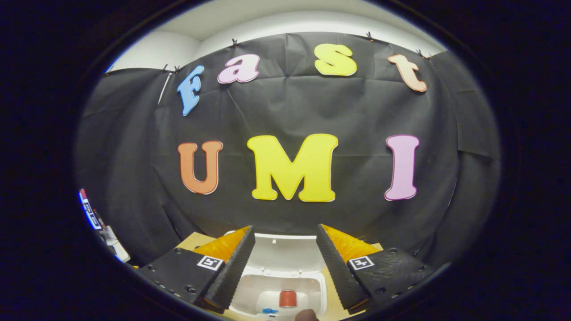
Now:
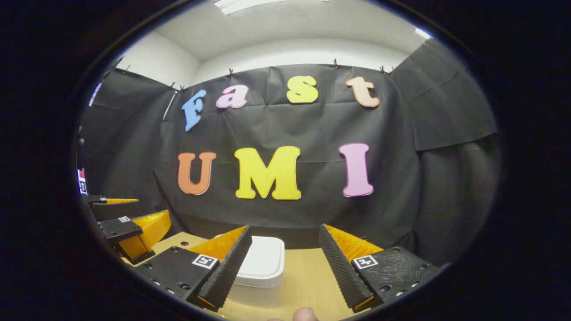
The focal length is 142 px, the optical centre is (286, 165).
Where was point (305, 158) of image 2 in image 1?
[344, 150]
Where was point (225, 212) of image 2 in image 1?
[241, 215]
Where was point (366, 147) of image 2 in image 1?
[416, 141]
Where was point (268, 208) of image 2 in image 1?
[293, 212]
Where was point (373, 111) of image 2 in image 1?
[421, 98]
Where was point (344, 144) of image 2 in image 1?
[392, 135]
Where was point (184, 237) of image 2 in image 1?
[196, 240]
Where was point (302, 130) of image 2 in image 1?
[339, 112]
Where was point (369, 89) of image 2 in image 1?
[414, 70]
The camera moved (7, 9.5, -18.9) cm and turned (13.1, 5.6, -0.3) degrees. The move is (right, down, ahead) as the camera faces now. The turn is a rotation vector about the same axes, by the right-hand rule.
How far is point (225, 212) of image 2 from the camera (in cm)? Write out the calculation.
Match in image 1: (241, 215)
Lens distortion: too large to triangulate
Estimated depth ≈ 69.0 cm
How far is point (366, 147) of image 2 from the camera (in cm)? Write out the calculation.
Match in image 1: (416, 141)
Lens distortion: too large to triangulate
Estimated depth ≈ 64.6 cm
